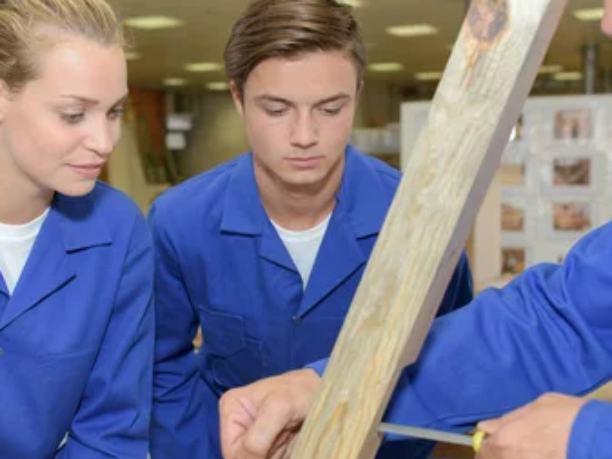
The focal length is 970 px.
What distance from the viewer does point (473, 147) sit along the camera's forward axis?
2.78ft

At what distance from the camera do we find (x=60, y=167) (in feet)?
4.36

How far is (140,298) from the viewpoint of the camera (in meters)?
1.47

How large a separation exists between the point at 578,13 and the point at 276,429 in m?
10.7

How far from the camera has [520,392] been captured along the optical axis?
48.4 inches

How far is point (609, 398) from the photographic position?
77.2 inches

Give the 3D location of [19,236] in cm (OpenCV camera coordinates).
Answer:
(-41, 1, 140)

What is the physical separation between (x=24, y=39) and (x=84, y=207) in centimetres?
27

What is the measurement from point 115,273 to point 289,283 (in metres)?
0.42

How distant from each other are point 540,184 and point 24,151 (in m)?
4.21

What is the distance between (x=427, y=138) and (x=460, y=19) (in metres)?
11.0

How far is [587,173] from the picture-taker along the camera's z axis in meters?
5.15

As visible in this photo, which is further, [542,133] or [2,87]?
[542,133]

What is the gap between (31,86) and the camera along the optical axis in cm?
131

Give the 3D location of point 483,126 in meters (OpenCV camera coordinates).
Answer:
(0.15, -0.09, 0.84)

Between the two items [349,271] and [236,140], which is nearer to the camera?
[349,271]

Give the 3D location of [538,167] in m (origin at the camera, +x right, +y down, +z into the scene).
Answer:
(1.24, -0.33, 5.21)

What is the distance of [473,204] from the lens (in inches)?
34.9

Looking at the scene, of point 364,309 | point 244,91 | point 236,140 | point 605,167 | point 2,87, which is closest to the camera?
point 364,309

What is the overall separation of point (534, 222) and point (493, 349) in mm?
4156

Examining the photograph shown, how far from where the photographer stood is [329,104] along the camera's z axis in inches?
64.1

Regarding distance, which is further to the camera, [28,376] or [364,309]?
[28,376]

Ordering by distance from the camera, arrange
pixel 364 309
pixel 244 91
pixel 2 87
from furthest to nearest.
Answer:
1. pixel 244 91
2. pixel 2 87
3. pixel 364 309
